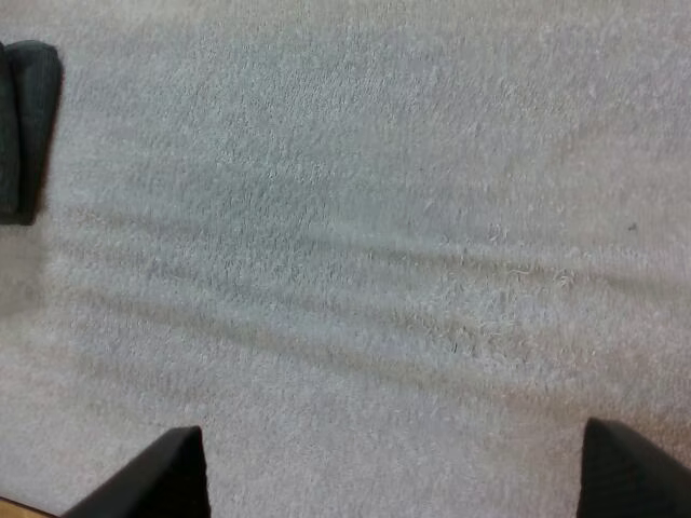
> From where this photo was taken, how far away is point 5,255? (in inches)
21.3 in
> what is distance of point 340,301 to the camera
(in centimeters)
42.1 cm
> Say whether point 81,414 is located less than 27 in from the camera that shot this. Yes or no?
yes
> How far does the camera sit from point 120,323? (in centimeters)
48.5 cm
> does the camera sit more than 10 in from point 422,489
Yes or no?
yes
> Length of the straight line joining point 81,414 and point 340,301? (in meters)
0.217 m
